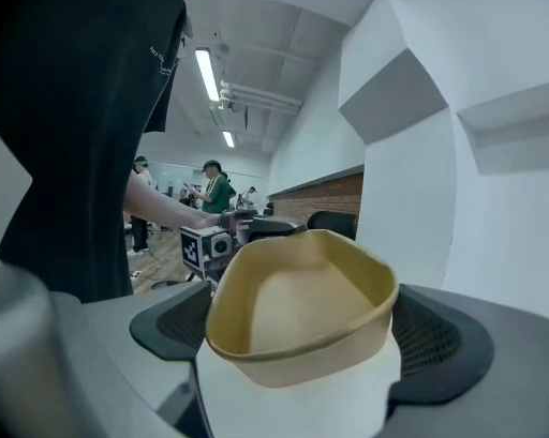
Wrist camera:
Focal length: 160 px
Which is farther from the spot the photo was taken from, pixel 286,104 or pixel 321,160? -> Pixel 286,104
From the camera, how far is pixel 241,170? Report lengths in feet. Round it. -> Roughly 16 ft
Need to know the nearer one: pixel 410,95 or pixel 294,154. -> Pixel 410,95
